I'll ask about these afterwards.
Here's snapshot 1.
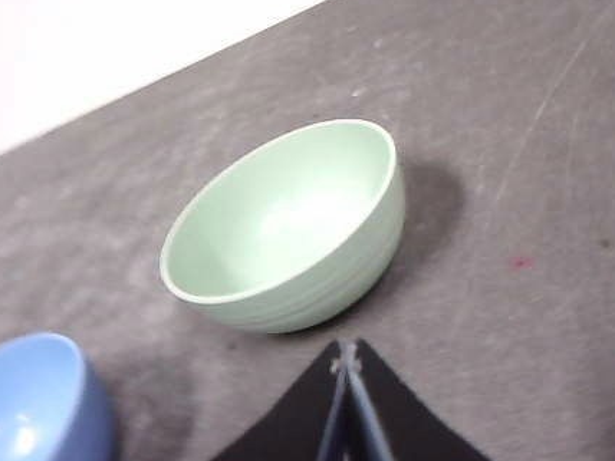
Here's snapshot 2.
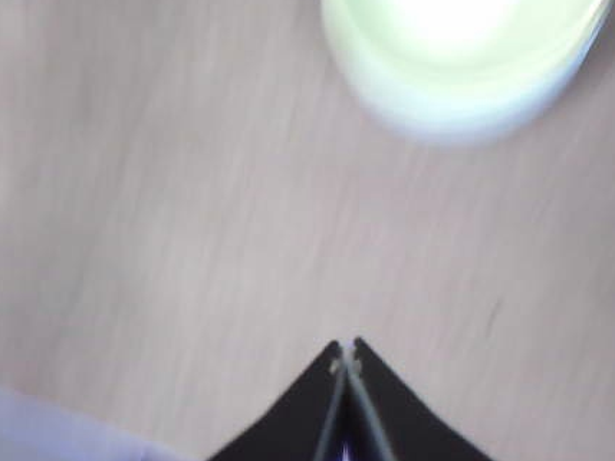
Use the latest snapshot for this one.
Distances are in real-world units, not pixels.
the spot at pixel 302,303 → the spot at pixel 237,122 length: 12.7 cm.
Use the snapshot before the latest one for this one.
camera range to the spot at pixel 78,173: 70.9 cm.
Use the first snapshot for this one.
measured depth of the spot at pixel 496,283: 29.3 cm.
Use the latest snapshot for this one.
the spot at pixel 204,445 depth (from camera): 38.4 cm.
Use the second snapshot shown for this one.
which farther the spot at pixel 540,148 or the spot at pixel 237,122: The spot at pixel 237,122.
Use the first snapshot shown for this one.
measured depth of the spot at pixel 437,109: 43.9 cm.
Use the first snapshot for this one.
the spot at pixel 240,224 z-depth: 38.8 cm.
